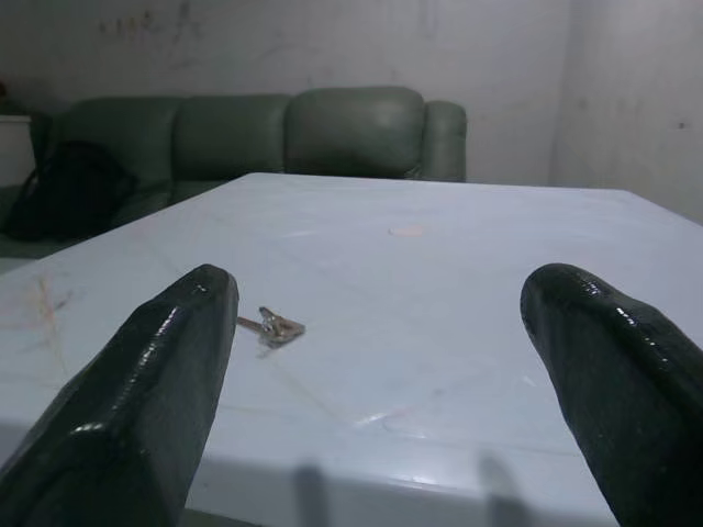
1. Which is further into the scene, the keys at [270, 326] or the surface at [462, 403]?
The keys at [270, 326].
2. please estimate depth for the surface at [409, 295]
38.3 cm.
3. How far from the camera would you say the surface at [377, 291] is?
39.3 cm.
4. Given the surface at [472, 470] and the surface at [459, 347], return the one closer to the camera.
The surface at [472, 470].
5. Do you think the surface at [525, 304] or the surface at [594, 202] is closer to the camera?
The surface at [525, 304].
